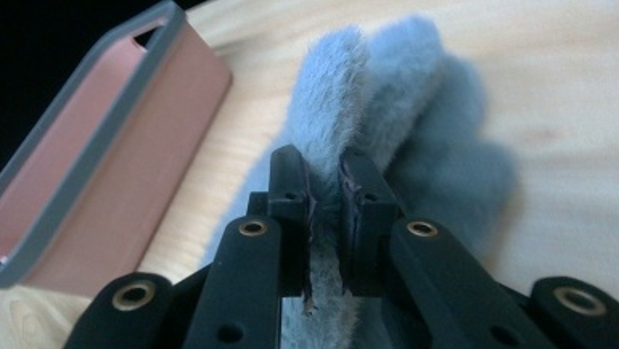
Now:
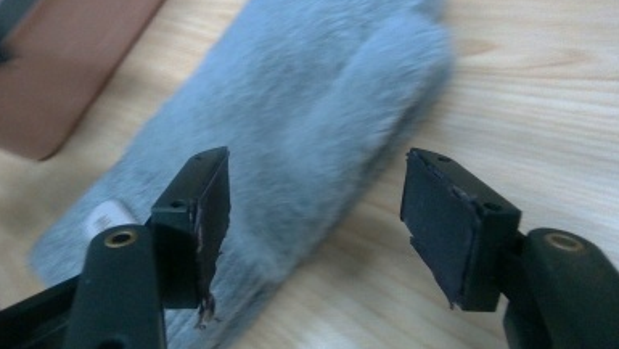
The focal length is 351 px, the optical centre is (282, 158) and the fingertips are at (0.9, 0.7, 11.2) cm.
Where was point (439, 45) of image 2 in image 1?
[506, 152]
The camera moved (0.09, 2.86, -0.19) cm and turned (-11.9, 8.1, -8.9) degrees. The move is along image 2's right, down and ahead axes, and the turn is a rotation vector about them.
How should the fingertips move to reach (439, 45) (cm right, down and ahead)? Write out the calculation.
Match in image 1: (506, 152)
Lens distortion: small
Corrected for the turn = (506, 152) rotated by (11.9, -8.1, 8.9) degrees = (448, 111)
Disparity in y = 111 - 45 = 66 px
Pixels from centre = 111 - 158 = -47 px
Depth = (focal length × move down - pixels from centre × move ahead) / disparity = (351 × 2.86 - (-47) × (-0.19)) / 66 = (1003.86 - 8.93) / 66 = 994.93 / 66 = 15.1 cm
Right of the camera = (x - centre x) × depth / focal length = (439 - 282) × 15.1 / 351 = 6.8 cm
Down from the camera = (y - centre y) × depth / focal length = (45 - 158) × 15.1 / 351 = -4.9 cm
From the fingertips = (right, down, depth) - fingertips = (6.8, -4.9, 15.1) - (0.9, 0.7, 11.2) = (5.9, -5.6, 3.9) cm
If I closed now, would that point be between the fingertips? no
